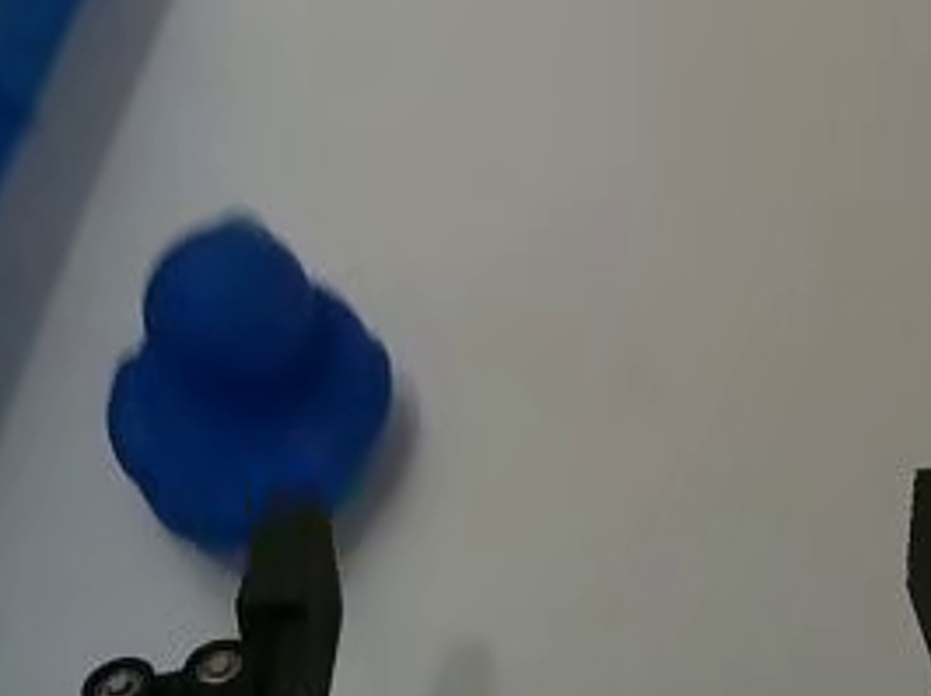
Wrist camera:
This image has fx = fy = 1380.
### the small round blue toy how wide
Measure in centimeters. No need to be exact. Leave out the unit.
5

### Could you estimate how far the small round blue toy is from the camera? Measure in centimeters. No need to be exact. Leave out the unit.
22

